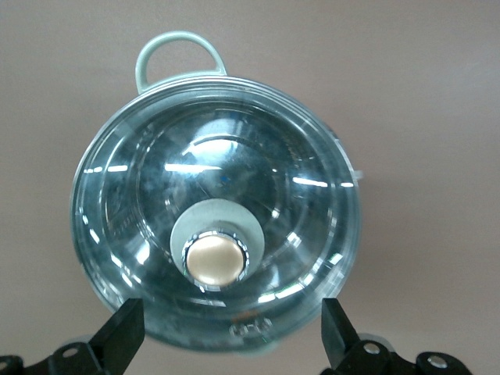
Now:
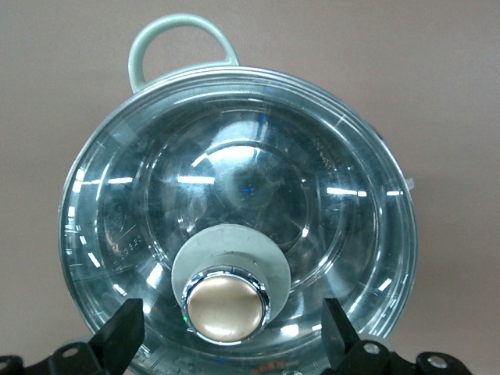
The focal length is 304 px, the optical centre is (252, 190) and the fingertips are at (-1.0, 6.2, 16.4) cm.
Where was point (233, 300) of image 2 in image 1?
[222, 253]
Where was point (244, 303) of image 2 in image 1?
[230, 256]
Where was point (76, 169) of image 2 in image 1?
[85, 160]
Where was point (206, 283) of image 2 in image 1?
[202, 241]
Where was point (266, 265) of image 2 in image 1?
[246, 231]
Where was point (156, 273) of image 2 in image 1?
[144, 248]
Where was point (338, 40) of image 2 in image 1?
[306, 54]
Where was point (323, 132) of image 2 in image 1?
[291, 131]
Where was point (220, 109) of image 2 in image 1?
[207, 109]
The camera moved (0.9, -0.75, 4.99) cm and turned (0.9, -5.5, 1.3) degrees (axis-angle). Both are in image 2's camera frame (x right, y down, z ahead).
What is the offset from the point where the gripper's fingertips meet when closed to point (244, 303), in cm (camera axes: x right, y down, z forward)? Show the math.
Match in image 1: (230, 256)
Lens distortion: small
Without the rotation = (230, 256) rotated by (-0.9, 5.5, -1.3) degrees = (261, 261)
Shift in y = 261 - 303 = -42 px
Pixels from centre = 261 - 190 = 71 px
Depth = (focal length · move down - pixels from centre · move ahead) / shift = (304 · (-0.75) - 71 · 4.99) / (-42) = (-228 - 354.29) / (-42) = -582.29 / (-42) = 13.9 cm
Right of the camera = (x - centre x) · depth / focal length = (244 - 252) · 13.9 / 304 = -0.4 cm
Down from the camera = (y - centre y) · depth / focal length = (303 - 190) · 13.9 / 304 = 5.2 cm
Offset = (right, down, depth) - fingertips = (-0.4, 5.2, 13.9) - (-1.0, 6.2, 16.4) = (0.6, -1.0, -2.5) cm
Would closing now pinch that exact spot? maybe
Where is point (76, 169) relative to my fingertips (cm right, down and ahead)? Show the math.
Match in image 1: (85, 160)
Lens distortion: small
Without the rotation = (85, 160) rotated by (-0.9, 5.5, -1.3) degrees = (121, 169)
Shift in x = 121 - 76 = 45 px
Pixels from centre = 121 - 252 = -131 px
Depth = (focal length · move right - pixels from centre · move ahead) / shift = (304 · 0.9 - (-131) · 4.99) / 45 = (273.6 - (-653.69)) / 45 = 927.29 / 45 = 20.6 cm
Right of the camera = (x - centre x) · depth / focal length = (76 - 252) · 20.6 / 304 = -11.9 cm
Down from the camera = (y - centre y) · depth / focal length = (169 - 190) · 20.6 / 304 = -1.4 cm
Offset = (right, down, depth) - fingertips = (-11.9, -1.4, 20.6) - (-1.0, 6.2, 16.4) = (-10.9, -7.6, 4.2) cm
Would closing now pinch that exact spot? no
